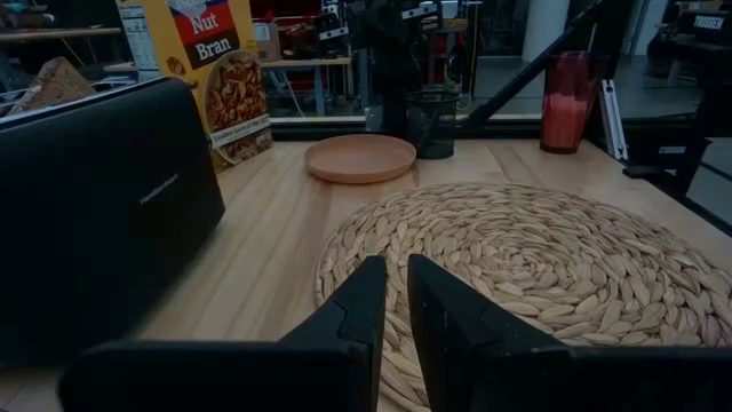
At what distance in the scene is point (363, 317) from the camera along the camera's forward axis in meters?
0.068

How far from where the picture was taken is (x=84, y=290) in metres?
0.250

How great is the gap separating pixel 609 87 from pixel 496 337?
74.8 cm

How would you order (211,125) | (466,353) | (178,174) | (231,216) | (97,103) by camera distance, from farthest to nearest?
(211,125) → (231,216) → (178,174) → (97,103) → (466,353)

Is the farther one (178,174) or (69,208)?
(178,174)

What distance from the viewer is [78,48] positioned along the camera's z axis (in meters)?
3.287

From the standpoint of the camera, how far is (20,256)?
0.715 feet

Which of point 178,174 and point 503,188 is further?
point 503,188

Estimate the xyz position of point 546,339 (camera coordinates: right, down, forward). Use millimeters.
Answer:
(29, 21, 60)

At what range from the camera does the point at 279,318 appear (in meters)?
0.304

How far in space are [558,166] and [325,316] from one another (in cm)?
61.8

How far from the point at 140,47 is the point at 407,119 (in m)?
0.403

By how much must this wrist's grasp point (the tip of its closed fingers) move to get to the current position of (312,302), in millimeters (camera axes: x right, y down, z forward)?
(-59, 63, 215)

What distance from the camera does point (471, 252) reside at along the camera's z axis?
35.0 centimetres

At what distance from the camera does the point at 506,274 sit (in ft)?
1.039

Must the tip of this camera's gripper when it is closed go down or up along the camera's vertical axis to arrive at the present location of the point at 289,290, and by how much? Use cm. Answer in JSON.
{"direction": "down", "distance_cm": 5.4}

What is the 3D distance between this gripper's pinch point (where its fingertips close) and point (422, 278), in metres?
0.022

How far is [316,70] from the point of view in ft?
8.730

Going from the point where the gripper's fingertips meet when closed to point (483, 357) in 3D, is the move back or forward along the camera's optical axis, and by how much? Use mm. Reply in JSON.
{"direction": "back", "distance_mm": 53}

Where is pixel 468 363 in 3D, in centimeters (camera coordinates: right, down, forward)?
(1.7, 2.6, 6.2)

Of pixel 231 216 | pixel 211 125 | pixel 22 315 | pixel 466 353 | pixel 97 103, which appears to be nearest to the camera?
pixel 466 353

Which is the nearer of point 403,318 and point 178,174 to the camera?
point 403,318

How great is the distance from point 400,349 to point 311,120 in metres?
0.633

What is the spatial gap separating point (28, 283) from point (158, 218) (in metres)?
0.104

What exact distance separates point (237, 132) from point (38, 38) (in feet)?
11.028

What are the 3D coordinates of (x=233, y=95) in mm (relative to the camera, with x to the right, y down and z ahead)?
(-225, -190, 616)

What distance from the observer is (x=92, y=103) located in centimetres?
26.5
